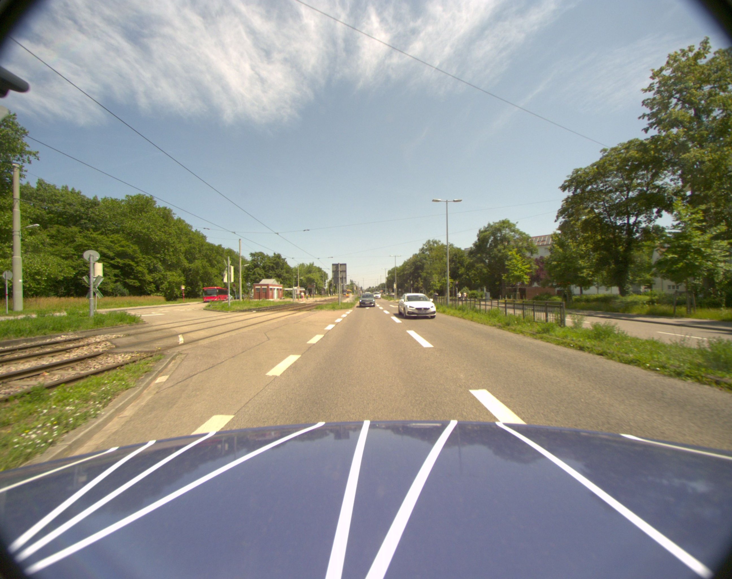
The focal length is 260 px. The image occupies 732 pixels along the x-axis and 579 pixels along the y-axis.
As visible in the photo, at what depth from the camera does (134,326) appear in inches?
460

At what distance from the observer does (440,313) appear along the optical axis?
18253mm

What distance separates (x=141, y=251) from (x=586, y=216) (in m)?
69.8

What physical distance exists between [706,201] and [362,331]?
22015mm

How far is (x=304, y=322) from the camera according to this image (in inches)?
547

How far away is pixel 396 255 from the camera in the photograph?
5039 cm

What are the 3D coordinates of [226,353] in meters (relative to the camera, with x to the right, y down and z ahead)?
(-3.69, 1.59, 6.73)

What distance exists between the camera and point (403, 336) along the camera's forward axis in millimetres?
9296

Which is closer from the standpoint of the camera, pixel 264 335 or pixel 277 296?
pixel 264 335

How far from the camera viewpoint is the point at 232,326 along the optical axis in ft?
38.4

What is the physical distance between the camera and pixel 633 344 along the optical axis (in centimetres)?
663

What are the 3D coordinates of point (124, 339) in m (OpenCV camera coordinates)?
(-8.49, 1.66, 9.00)

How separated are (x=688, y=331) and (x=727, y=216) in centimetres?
1142

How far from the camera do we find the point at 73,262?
3622 cm

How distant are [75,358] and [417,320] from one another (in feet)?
43.4

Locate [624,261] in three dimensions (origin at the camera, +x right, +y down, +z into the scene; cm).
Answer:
(2119, -256, 2115)

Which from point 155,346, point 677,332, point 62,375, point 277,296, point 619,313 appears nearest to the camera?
point 62,375

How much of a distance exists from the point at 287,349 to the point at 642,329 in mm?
14267

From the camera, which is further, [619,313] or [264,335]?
[619,313]

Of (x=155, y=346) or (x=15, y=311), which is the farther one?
(x=15, y=311)

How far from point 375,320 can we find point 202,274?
2996 inches

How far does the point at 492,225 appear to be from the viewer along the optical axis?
43728 millimetres

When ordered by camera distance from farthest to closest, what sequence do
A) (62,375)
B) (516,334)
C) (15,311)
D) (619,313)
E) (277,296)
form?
1. (277,296)
2. (15,311)
3. (619,313)
4. (516,334)
5. (62,375)
